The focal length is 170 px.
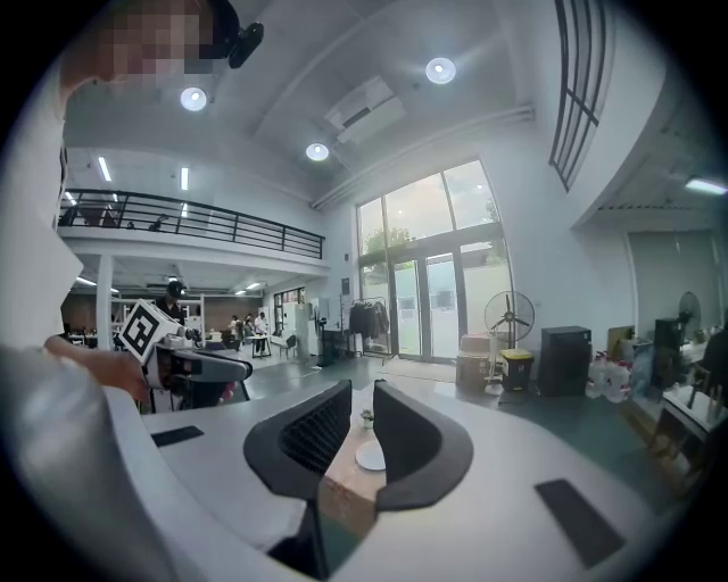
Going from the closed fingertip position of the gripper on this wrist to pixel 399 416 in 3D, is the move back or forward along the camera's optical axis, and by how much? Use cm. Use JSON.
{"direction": "back", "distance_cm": 2.8}

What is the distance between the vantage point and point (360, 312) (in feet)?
12.59

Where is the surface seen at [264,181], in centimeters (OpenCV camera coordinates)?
(-239.2, -272.3, 325.7)

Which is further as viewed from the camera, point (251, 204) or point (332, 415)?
point (251, 204)

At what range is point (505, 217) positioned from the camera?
7.655 feet

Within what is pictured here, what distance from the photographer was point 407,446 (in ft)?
0.22

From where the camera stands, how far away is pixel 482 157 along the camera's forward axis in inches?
96.85

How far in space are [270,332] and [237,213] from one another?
12.899ft

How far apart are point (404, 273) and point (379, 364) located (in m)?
2.11

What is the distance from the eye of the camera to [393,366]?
336.6cm

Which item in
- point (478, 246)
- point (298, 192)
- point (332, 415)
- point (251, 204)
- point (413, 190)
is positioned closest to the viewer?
point (332, 415)

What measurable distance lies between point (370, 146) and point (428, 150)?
4.623 ft

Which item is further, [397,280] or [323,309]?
[323,309]

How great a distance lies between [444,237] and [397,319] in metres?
2.10

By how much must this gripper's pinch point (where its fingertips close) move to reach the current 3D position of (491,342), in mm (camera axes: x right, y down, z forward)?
(2048, 708, 2213)

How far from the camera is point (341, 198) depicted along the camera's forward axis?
451.6 cm

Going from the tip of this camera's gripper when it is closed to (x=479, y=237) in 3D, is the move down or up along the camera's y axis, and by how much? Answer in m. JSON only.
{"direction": "up", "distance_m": 1.180}

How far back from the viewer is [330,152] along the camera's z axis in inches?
130.09

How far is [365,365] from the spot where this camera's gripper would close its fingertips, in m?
3.76

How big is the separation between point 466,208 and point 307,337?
16.104ft

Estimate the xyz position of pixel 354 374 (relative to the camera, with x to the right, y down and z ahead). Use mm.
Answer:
(-205, 1517, 3085)

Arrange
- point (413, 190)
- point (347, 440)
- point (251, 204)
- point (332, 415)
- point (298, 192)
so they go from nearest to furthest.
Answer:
point (332, 415) < point (347, 440) < point (251, 204) < point (413, 190) < point (298, 192)

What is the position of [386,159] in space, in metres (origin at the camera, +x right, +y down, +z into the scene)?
(0.485, -3.124, 3.287)

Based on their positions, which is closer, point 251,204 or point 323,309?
point 251,204

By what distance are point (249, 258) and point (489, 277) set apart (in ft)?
15.55

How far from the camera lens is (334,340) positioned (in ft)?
13.60

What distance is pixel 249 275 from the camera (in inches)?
159.72
